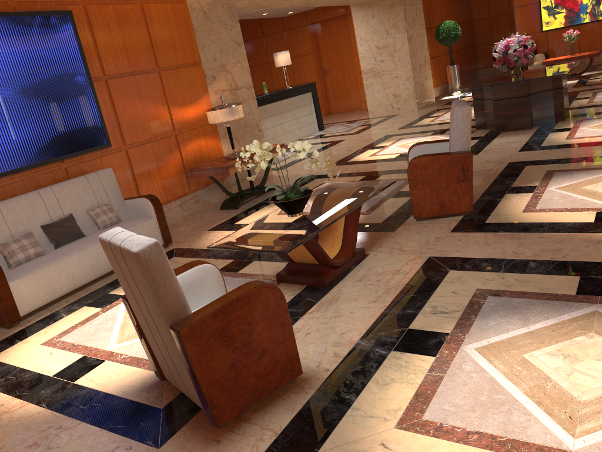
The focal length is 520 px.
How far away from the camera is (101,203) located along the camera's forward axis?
5.37 metres

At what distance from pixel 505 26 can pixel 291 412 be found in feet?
58.0

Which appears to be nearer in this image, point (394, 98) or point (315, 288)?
point (315, 288)

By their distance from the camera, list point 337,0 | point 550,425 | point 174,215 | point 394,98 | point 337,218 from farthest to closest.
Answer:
point 394,98 → point 337,0 → point 174,215 → point 337,218 → point 550,425

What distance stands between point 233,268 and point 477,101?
562cm

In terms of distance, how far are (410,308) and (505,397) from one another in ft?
3.24

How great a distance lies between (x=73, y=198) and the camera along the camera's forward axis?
5144 millimetres

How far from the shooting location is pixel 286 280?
13.0ft

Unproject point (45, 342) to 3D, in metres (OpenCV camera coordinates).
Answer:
(-1.87, 1.01, 3.82)

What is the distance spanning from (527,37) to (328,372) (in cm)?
705

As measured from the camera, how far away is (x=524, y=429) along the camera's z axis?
6.80ft

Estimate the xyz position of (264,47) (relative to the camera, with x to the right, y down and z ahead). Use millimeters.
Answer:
(-1122, -4795, 15911)

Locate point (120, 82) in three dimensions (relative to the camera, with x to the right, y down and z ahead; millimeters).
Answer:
(-2072, -1402, 5970)

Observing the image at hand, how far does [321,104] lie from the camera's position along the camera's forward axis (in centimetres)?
1549

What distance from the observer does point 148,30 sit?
635 cm

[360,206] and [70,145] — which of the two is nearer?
[360,206]

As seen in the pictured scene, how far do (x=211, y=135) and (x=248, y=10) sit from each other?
527 cm

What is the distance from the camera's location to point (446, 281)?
3.47m

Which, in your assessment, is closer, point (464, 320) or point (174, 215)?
point (464, 320)

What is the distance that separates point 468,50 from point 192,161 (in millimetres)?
13348

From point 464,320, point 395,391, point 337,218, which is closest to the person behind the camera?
point 395,391

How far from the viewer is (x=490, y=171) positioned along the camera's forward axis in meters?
5.90

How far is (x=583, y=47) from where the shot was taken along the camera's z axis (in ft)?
47.3
